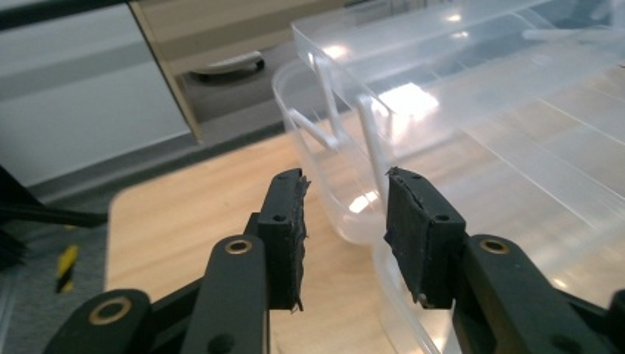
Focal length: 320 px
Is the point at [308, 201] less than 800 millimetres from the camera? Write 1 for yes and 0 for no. 1
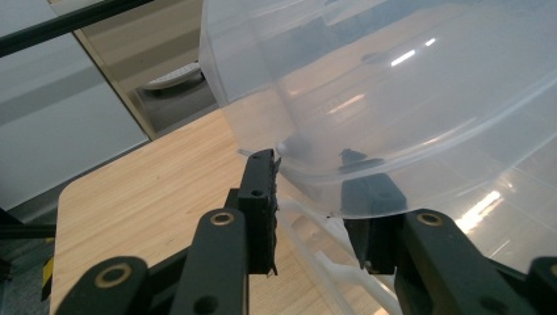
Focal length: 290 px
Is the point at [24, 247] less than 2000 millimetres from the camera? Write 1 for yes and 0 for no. 1
